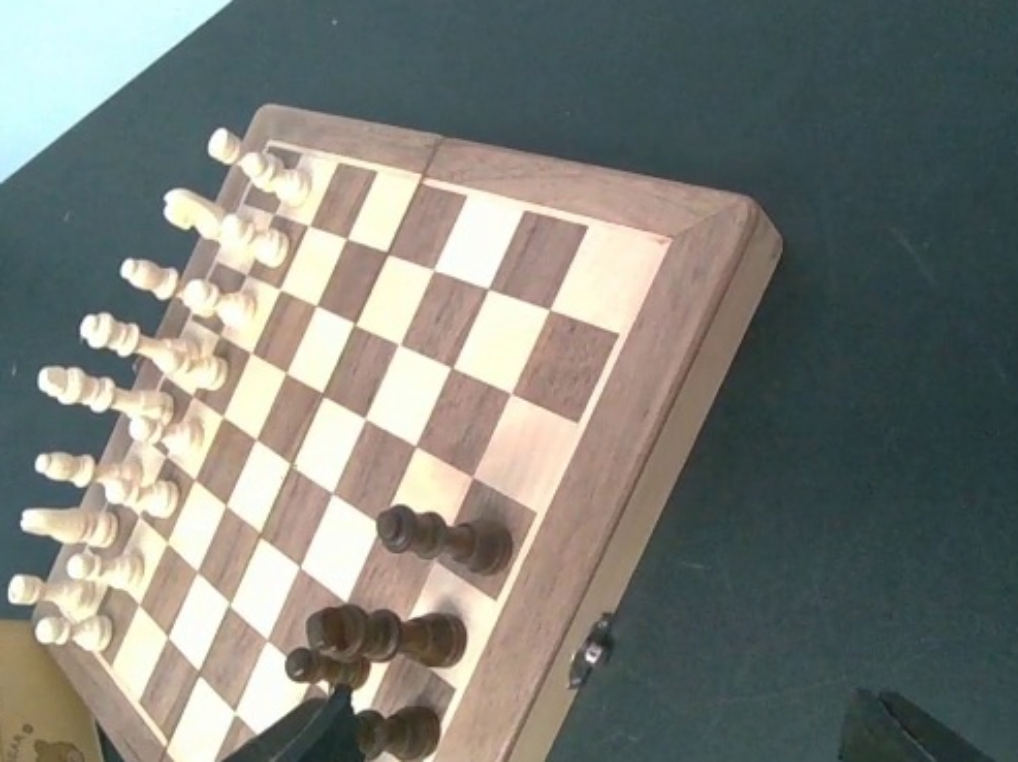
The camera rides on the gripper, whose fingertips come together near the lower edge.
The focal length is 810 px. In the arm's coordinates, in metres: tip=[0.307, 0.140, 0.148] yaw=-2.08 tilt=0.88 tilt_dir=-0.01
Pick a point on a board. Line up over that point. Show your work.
Board: pixel (496, 331)
Spot straight below the gripper: (870, 716)
Offset right in the image ≈ -0.106 m
Offset up in the image ≈ 0.126 m
Image right, in the arm's axes = (cos(yaw), sin(yaw)) = (cos(-2.08), sin(-2.08)) = (-0.487, -0.873)
Image up, in the arm's axes = (-sin(yaw), cos(yaw)) = (0.873, -0.487)
Move = offset right * image right + offset up * image up = -0.106 * (-0.487, -0.873) + 0.126 * (0.873, -0.487) = (0.162, 0.031) m
New position = tip + move = (0.307, 0.140) + (0.162, 0.031) = (0.469, 0.171) m
Distance to move = sqrt(0.162^2 + 0.031^2) = 0.165 m
Lined up before the move (within 0.02 m)? 0.165 >= 0.02, so no
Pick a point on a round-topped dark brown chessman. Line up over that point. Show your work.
Round-topped dark brown chessman: pixel (405, 734)
Spot straight below the gripper: (870, 716)
Offset right in the image ≈ -0.129 m
Offset up in the image ≈ -0.005 m
Image right, in the arm's axes = (cos(yaw), sin(yaw)) = (cos(-2.08), sin(-2.08)) = (-0.487, -0.873)
Image up, in the arm's axes = (-sin(yaw), cos(yaw)) = (0.873, -0.487)
Move = offset right * image right + offset up * image up = -0.129 * (-0.487, -0.873) + (-0.005) * (0.873, -0.487) = (0.058, 0.115) m
New position = tip + move = (0.307, 0.140) + (0.058, 0.115) = (0.365, 0.255) m
Distance to move = sqrt(0.058^2 + 0.115^2) = 0.129 m
Lined up before the move (within 0.02 m)? 0.129 >= 0.02, so no
